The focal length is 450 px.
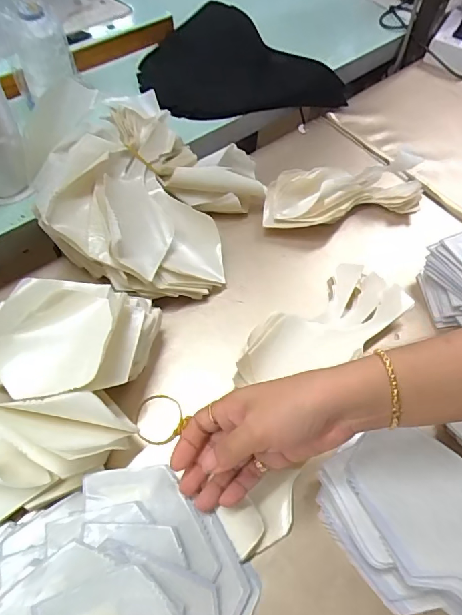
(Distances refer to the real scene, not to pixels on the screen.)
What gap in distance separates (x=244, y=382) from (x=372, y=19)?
762mm

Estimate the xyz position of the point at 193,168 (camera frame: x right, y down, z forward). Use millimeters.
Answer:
(-41, -152, 493)

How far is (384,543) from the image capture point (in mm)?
341

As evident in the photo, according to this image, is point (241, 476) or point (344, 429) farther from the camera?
point (241, 476)

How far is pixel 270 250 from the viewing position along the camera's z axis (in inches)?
20.37

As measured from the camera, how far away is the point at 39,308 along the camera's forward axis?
362 mm

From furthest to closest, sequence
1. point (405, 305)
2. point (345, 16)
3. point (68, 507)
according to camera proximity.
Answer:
point (345, 16), point (405, 305), point (68, 507)

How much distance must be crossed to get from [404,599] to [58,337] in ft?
1.087

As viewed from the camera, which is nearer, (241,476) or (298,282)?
(241,476)

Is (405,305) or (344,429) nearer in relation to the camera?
(344,429)

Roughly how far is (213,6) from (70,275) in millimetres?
510

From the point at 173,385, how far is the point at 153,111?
11.43 inches

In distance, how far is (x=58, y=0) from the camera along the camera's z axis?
1.986 ft

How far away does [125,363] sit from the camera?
0.363m

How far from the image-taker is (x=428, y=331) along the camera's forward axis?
468mm

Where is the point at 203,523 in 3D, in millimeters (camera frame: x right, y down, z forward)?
(-21, 167, 349)

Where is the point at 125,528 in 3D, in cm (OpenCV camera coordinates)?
(-7.7, 16.1, 32.7)

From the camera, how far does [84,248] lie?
16.62 inches

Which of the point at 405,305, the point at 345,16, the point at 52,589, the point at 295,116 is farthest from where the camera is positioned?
the point at 345,16

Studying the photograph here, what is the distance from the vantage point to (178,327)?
45.3 cm

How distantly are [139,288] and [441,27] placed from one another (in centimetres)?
64.6

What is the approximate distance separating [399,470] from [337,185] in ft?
1.003

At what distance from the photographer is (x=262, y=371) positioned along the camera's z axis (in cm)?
42.0
